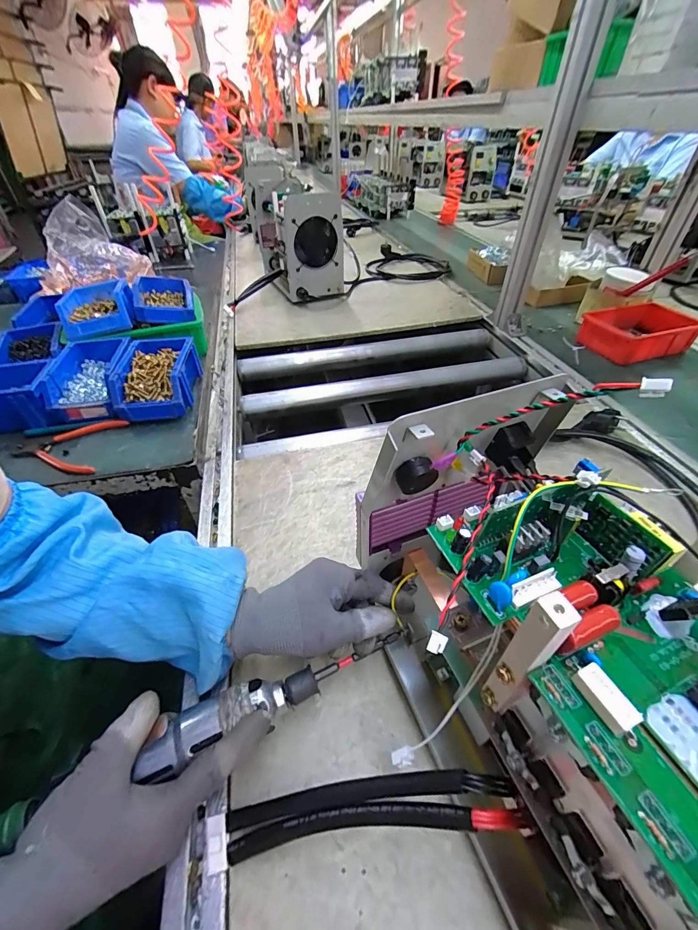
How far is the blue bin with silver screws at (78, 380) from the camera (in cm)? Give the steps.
Edges: (130, 339), (57, 422)
Real size ~ 18.4 cm
Size in pixels = sqrt((130 - 57)**2 + (422 - 339)**2) = 111 px
Focal length ~ 360 px
Distance from the camera = focal length * real size / size in pixels = 360 * 18.4 / 111 = 59.7 cm
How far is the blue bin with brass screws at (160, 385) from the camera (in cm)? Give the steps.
Edges: (106, 379), (200, 379)
Real size ~ 15.8 cm
Size in pixels = 200 - 106 = 94 px
Distance from the camera = focal length * real size / size in pixels = 360 * 15.8 / 94 = 60.5 cm
